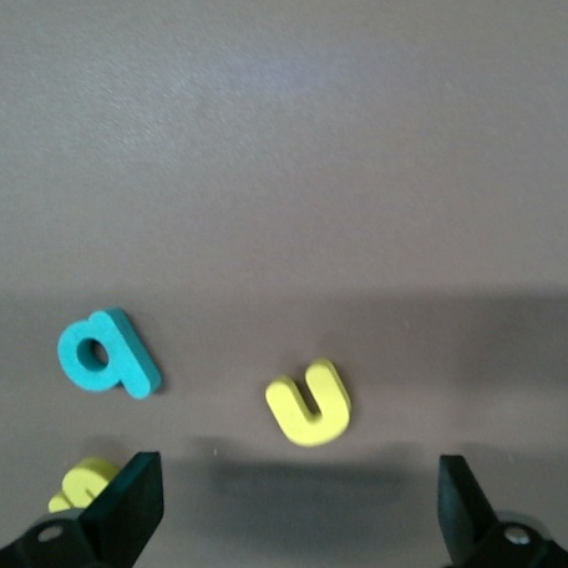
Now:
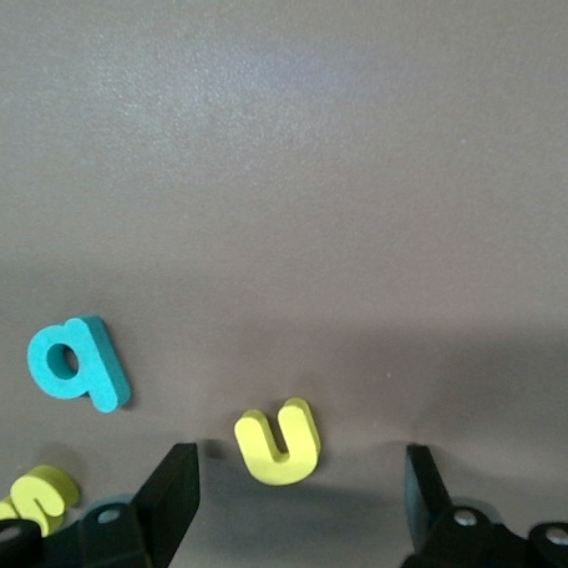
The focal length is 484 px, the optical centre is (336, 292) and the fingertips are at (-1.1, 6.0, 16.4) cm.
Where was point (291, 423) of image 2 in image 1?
[319, 385]
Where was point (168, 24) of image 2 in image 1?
[145, 11]
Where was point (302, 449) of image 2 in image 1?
[333, 407]
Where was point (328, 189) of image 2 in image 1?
[330, 169]
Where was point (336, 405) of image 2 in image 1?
[361, 360]
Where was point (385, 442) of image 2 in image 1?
[413, 392]
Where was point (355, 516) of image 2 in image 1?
[392, 480]
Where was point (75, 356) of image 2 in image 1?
[103, 349]
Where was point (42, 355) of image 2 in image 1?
[72, 352]
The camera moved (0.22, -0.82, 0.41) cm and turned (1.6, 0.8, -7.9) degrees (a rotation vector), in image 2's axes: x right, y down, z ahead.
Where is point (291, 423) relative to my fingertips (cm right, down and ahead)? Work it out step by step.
Match in image 1: (319, 385)
Lens distortion: small
Corrected for the turn = (319, 385) rotated by (-1.6, -0.8, 7.9) degrees = (298, 395)
Shift in y = 395 − 423 = -28 px
Pixels from centre = 395 − 292 = 103 px
Depth = (focal length × move down − pixels from centre × move ahead) ÷ shift = (484 × (-0.82) − 103 × 0.41) ÷ (-28) = (-396.88 − 42.23) ÷ (-28) = -439.11 ÷ (-28) = 15.7 cm
Right of the camera = (x − centre x) × depth ÷ focal length = (291 − 336) × 15.7 ÷ 484 = -1.5 cm
Down from the camera = (y − centre y) × depth ÷ focal length = (423 − 292) × 15.7 ÷ 484 = 4.2 cm
From the fingertips = (right, down, depth) − fingertips = (-1.5, 4.2, 15.7) − (-1.1, 6.0, 16.4) = (-0.4, -1.8, -0.7) cm
Between the fingers? maybe
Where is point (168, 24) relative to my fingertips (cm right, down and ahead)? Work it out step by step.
Match in image 1: (145, 11)
Lens distortion: small
Corrected for the turn = (145, 11) rotated by (-1.6, -0.8, 7.9) degrees = (180, 4)
Shift in y = 4 − 24 = -20 px
Pixels from centre = 4 − 292 = -288 px
Depth = (focal length × move down − pixels from centre × move ahead) ÷ shift = (484 × (-0.82) − (-288) × 0.41) ÷ (-20) = (-396.88 − (-118.08)) ÷ (-20) = -278.8 ÷ (-20) = 13.9 cm
Right of the camera = (x − centre x) × depth ÷ focal length = (168 − 336) × 13.9 ÷ 484 = -4.8 cm
Down from the camera = (y − centre y) × depth ÷ focal length = (24 − 292) × 13.9 ÷ 484 = -7.7 cm
From the fingertips = (right, down, depth) − fingertips = (-4.8, -7.7, 13.9) − (-1.1, 6.0, 16.4) = (-3.7, -13.7, -2.5) cm
Between the fingers? no
